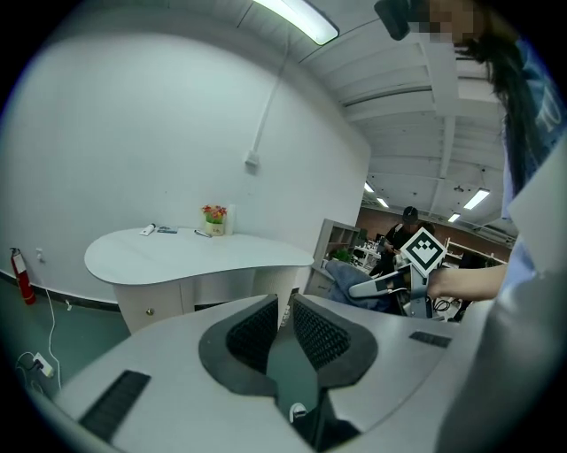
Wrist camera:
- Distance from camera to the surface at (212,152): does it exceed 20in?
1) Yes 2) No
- 1
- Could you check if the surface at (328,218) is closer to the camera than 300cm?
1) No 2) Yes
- 2
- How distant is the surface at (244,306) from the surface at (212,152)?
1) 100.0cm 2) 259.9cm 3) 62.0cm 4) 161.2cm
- 1
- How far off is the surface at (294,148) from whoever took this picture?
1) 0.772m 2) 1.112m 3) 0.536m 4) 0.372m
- 2
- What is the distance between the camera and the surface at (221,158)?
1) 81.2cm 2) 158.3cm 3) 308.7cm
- 1
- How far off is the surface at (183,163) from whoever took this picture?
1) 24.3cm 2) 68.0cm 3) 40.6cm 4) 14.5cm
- 2
